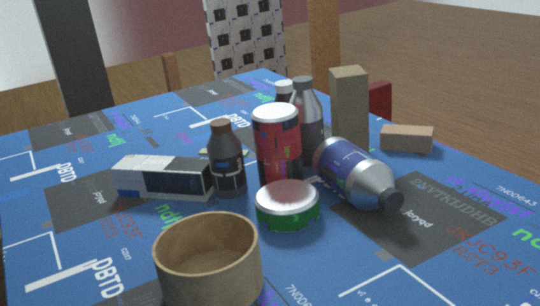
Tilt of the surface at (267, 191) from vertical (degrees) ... 90
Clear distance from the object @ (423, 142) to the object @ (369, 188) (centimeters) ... 8
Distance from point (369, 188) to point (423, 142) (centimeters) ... 20
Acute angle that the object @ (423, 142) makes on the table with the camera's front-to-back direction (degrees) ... 66
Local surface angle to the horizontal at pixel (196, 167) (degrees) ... 0
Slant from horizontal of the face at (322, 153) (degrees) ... 48
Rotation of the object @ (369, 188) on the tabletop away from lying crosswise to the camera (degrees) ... 66
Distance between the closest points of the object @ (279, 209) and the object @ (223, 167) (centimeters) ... 5
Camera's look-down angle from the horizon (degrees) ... 26
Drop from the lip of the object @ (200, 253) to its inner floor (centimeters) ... 5
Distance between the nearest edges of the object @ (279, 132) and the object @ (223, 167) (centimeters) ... 2
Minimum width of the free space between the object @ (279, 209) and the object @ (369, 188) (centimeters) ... 3
